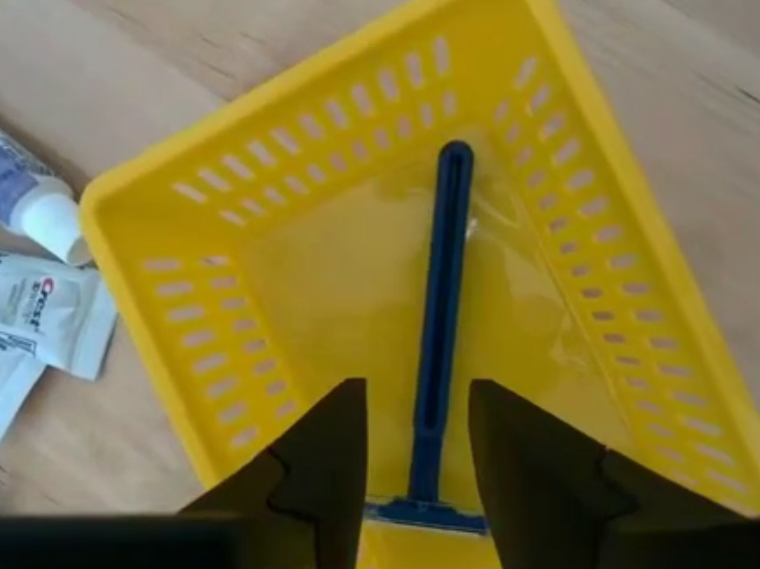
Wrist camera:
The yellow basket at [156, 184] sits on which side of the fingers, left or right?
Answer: left
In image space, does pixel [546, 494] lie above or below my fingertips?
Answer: below
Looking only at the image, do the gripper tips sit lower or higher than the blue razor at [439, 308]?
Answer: lower
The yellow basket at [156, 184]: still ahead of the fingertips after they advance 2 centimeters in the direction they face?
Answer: yes
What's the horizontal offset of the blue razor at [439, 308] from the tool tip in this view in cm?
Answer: right by 1.0 centimeters
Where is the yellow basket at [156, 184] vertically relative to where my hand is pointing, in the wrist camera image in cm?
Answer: up by 3.8 centimeters
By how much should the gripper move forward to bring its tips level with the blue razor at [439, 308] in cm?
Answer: about 6.2 centimeters
